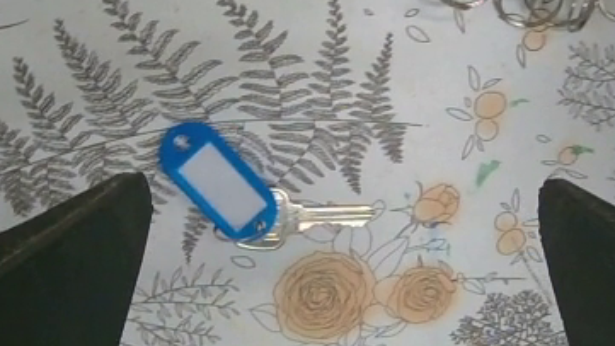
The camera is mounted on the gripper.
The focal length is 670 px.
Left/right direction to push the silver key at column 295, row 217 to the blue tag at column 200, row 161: left.
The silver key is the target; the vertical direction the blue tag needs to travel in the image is down.
